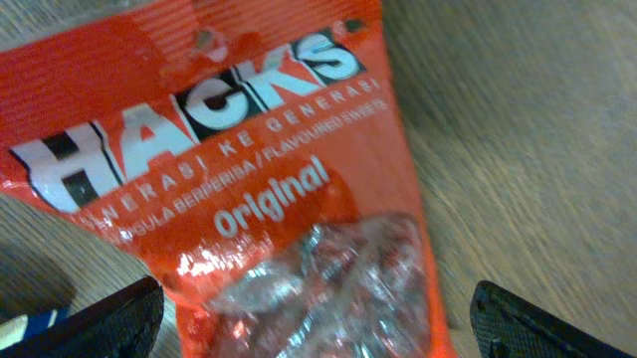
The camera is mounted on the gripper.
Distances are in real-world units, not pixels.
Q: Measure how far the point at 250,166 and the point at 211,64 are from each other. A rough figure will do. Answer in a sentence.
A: In the real scene, the point at 250,166 and the point at 211,64 are separated by 0.04 m, point to point.
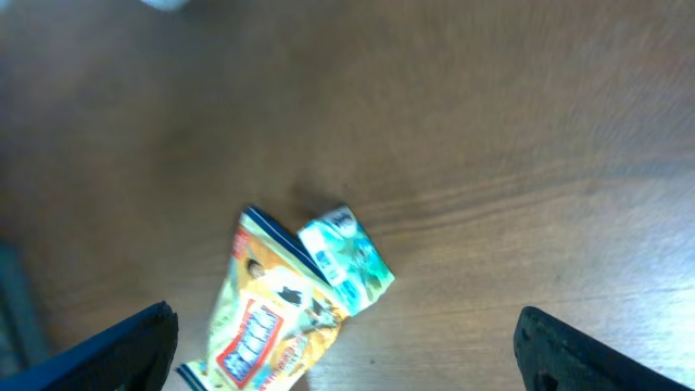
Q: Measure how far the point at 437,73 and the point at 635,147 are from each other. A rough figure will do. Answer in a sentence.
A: In the real scene, the point at 437,73 and the point at 635,147 are separated by 0.14 m, point to point.
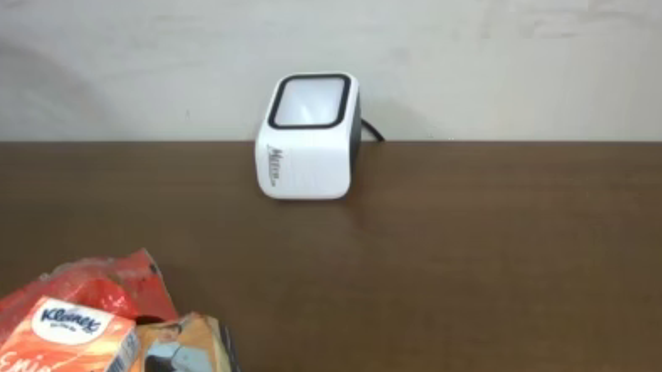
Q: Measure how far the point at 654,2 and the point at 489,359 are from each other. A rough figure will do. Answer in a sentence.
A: In the real scene, the point at 654,2 and the point at 489,359 are separated by 0.40 m, point to point.
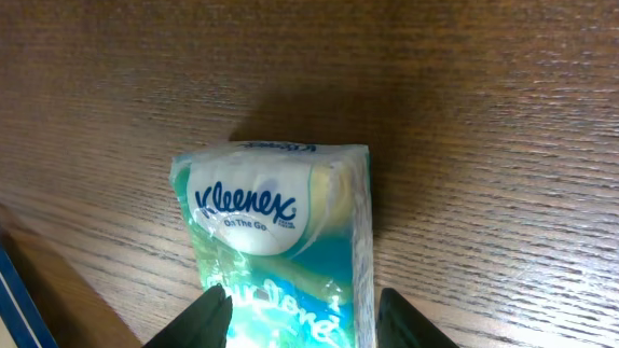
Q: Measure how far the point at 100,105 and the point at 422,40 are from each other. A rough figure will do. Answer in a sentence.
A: In the real scene, the point at 100,105 and the point at 422,40 are separated by 0.12 m, point to point.
